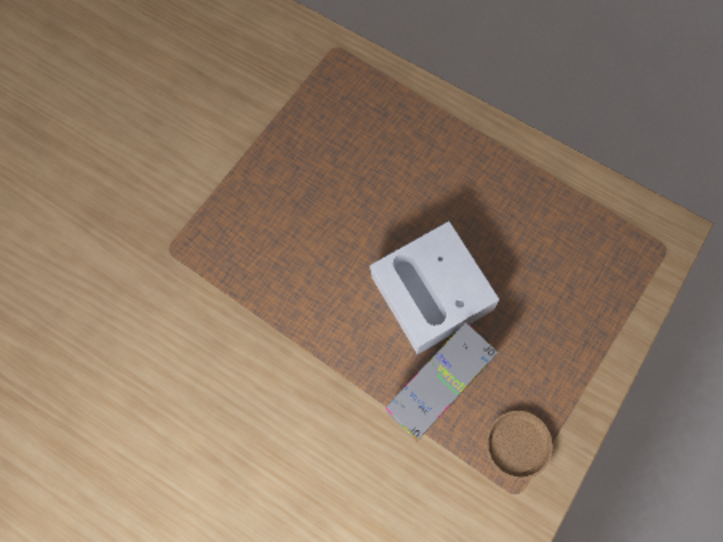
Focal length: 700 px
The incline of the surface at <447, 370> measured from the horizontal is 0°.
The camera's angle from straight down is 16°.
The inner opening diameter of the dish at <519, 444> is 7 centimeters.
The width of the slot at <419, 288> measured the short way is 3 centimeters.
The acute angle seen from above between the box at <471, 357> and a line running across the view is 45°.
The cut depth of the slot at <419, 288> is 3 centimeters.
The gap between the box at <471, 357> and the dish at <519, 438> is 5 centimeters.
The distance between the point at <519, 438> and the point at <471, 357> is 12 centimeters.
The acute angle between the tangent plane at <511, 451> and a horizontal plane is 0°.
